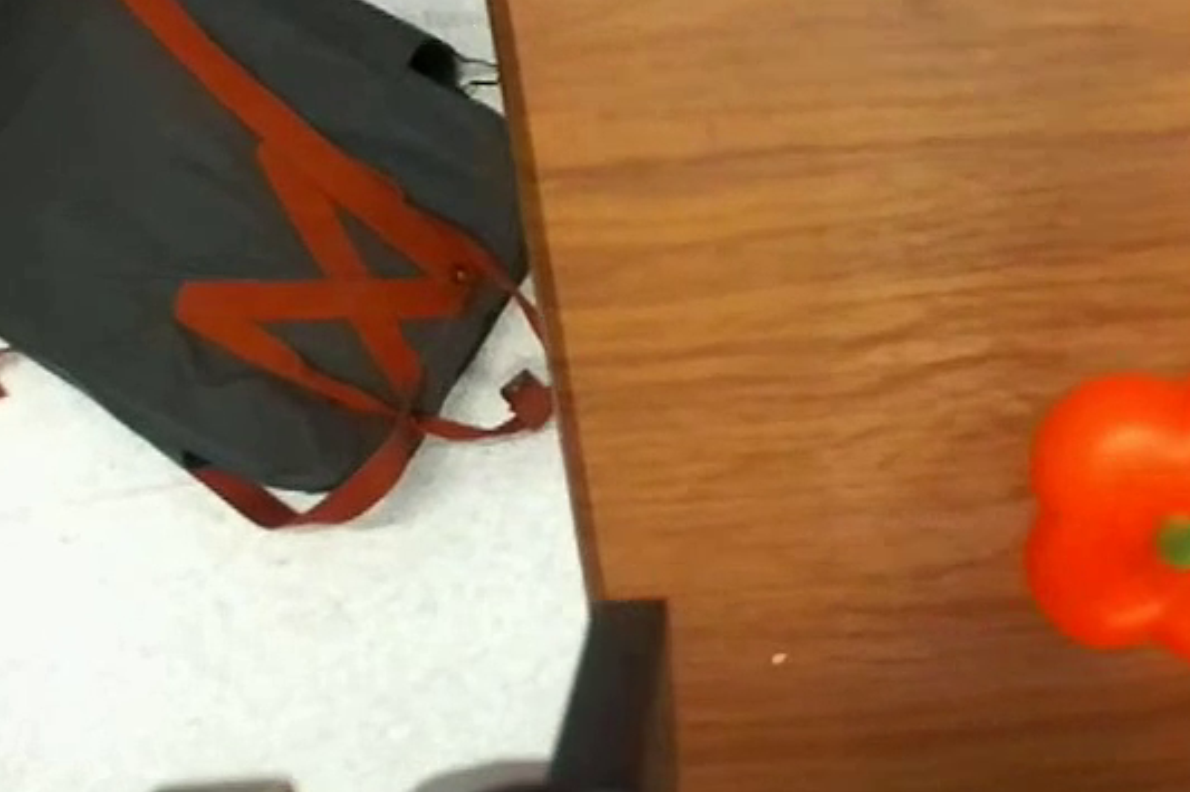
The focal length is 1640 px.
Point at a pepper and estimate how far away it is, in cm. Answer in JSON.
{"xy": [1182, 478], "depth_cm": 25.3}
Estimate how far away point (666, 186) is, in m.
0.310
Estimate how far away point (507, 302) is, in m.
1.072
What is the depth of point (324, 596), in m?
1.146
